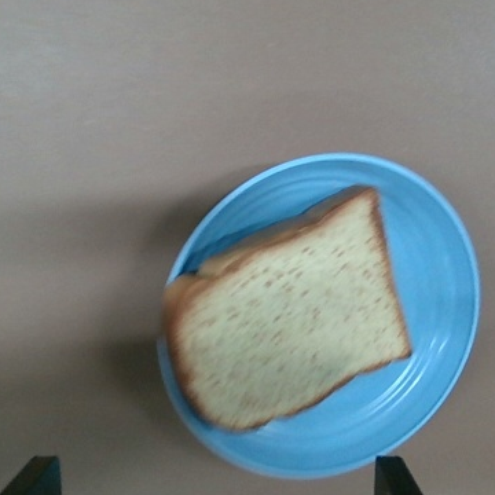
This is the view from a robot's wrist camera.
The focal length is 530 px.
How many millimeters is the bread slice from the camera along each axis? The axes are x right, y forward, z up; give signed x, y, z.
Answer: [22, 294, -27]
